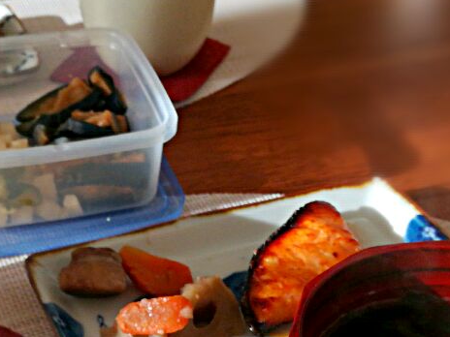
How far into the scene is the white rectangular plate at (219, 260), counting from the camera in m? Round it. Answer in JSON.
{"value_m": 0.53}
How much distance separates the camera from the spot at pixel (61, 129) in m? Round it. Answer in JSON.
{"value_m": 0.56}
Relative to the spot at pixel (410, 332), how far back does the spot at pixel (117, 216) sit in m? Round it. Answer in JSON.
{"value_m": 0.17}
Is the spot at pixel (317, 335) at less than 1 m from the camera? Answer in JSON.
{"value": true}
If you stretched a string from the white rectangular plate at (219, 260) straight to the spot at pixel (410, 332), how long would it be in m? Round it. Answer in JSON.
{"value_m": 0.14}
Tell me the distance between the spot at pixel (117, 216) and the spot at pixel (61, 129). Give it in m. Round it. Answer in JSON.
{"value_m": 0.05}
